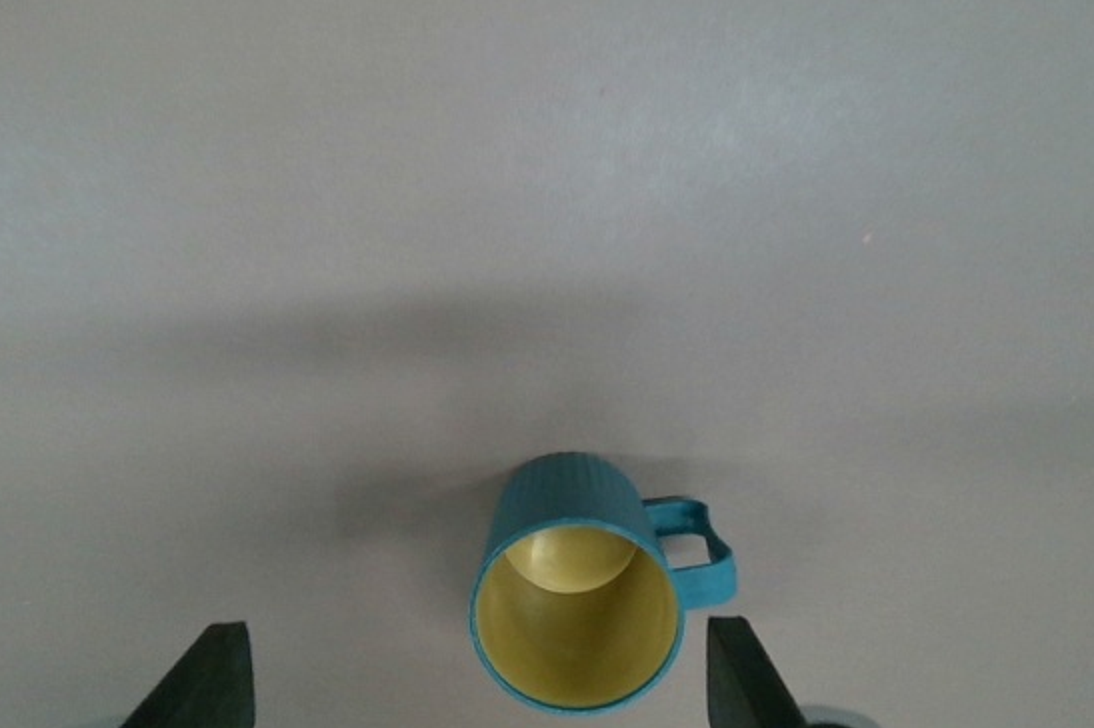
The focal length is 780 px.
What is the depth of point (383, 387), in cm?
37.8
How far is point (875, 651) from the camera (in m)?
0.391
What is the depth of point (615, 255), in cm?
36.2
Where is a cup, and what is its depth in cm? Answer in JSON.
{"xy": [577, 605], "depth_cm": 37.4}
